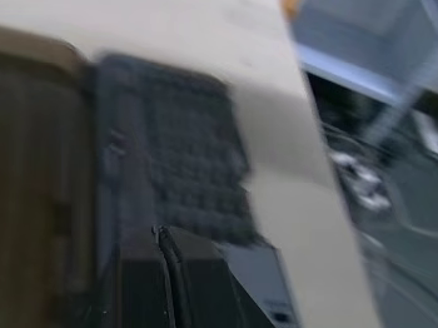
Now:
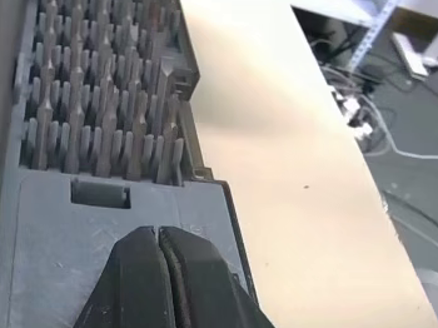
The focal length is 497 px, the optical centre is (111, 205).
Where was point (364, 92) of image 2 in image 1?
[381, 165]
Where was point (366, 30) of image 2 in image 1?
[386, 107]
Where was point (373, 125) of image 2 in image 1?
[387, 198]
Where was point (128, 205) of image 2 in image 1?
hidden
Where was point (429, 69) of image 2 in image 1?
out of view
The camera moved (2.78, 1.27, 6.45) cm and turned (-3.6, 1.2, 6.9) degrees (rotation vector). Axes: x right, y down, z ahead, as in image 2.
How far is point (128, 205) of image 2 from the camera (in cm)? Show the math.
Same point in image 1: hidden, so can't triangulate
Depth by eye ≈ 12.4 cm
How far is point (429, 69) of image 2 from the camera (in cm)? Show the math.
Same point in image 1: out of view, so can't triangulate
Depth by eye ≈ 132.8 cm
